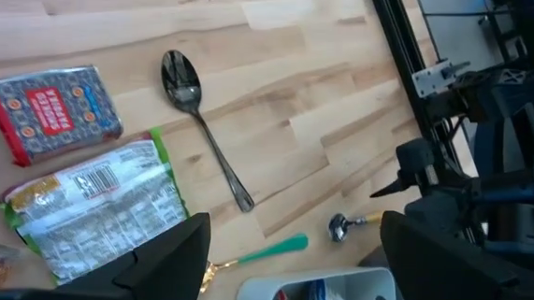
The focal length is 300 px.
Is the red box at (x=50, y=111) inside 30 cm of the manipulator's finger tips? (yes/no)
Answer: Yes
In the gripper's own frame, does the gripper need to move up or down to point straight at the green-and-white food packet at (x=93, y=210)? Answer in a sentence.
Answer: To aim directly at the green-and-white food packet at (x=93, y=210), the end effector must shift, in its own frame, down.
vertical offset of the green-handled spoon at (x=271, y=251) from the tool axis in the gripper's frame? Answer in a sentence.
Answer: The up/down offset of the green-handled spoon at (x=271, y=251) from the tool axis, in the end effector's frame, is 17.4 cm down.
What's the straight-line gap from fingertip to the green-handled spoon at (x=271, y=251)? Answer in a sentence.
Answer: Distance from the claw tips to the green-handled spoon at (x=271, y=251) is estimated at 29.0 cm.
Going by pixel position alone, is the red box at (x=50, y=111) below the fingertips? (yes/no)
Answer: No.
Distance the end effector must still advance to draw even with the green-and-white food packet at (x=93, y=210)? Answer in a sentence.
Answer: Measured along the approach axis, the fingertips are short of the green-and-white food packet at (x=93, y=210) by 12.7 cm.
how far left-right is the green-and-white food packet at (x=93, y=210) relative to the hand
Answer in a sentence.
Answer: The left/right gap between the gripper fingers and the green-and-white food packet at (x=93, y=210) measures 15.7 cm left.
